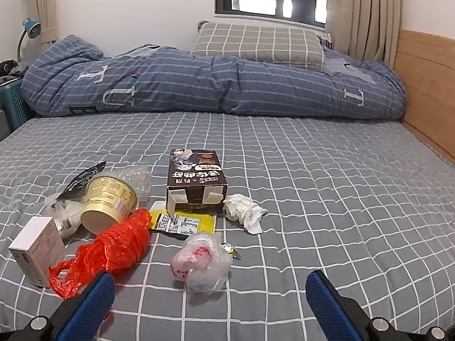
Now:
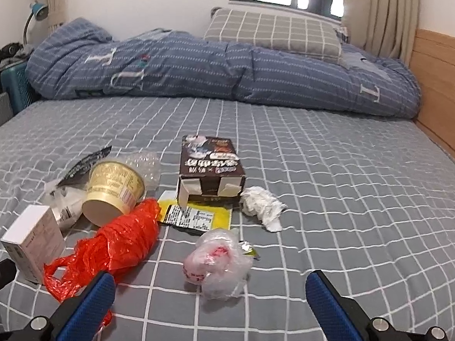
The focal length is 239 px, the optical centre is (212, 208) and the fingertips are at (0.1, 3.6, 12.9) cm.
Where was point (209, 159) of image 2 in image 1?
[194, 170]
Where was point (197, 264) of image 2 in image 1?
[181, 262]
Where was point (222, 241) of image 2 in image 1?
[203, 242]
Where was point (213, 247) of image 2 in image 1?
[195, 247]
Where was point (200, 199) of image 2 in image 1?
[187, 207]
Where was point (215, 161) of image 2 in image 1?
[199, 172]
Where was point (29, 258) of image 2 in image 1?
[35, 263]
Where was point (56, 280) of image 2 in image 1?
[60, 280]
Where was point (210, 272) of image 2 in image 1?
[193, 268]
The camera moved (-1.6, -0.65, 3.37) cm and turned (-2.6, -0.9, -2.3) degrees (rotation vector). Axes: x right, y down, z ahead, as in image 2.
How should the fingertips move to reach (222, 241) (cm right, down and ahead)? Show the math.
Match in image 1: (203, 242)
Lens distortion: small
Without the rotation = (203, 242) rotated by (2.6, 0.9, 2.3) degrees = (206, 231)
Shift in x = 206 - 222 = -16 px
Pixels from centre = 206 - 212 = -6 px
Depth = (focal length * move right - pixels from centre * move ahead) / shift = (239 * (-1.6) - (-6) * 3.37) / (-16) = (-382.4 - (-20.22)) / (-16) = -362.18 / (-16) = 22.6 cm
Right of the camera = (x - centre x) * depth / focal length = (222 - 212) * 22.6 / 239 = 0.9 cm
Down from the camera = (y - centre y) * depth / focal length = (241 - 208) * 22.6 / 239 = 3.1 cm
Offset = (right, down, depth) - fingertips = (0.9, 3.1, 22.6) - (0.1, 3.6, 12.9) = (0.8, -0.5, 9.7) cm
Between the fingers? no
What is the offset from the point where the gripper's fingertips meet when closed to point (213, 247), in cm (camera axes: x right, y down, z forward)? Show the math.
Match in image 1: (195, 247)
Lens distortion: small
Without the rotation = (195, 247) rotated by (2.6, 0.9, 2.3) degrees = (198, 235)
Shift in x = 198 - 213 = -15 px
Pixels from centre = 198 - 212 = -14 px
Depth = (focal length * move right - pixels from centre * move ahead) / shift = (239 * (-1.6) - (-14) * 3.37) / (-15) = (-382.4 - (-47.18)) / (-15) = -335.22 / (-15) = 22.3 cm
Right of the camera = (x - centre x) * depth / focal length = (213 - 212) * 22.3 / 239 = 0.1 cm
Down from the camera = (y - centre y) * depth / focal length = (247 - 208) * 22.3 / 239 = 3.6 cm
Offset = (right, down, depth) - fingertips = (0.1, 3.6, 22.3) - (0.1, 3.6, 12.9) = (0.0, 0.0, 9.4) cm
Between the fingers? no
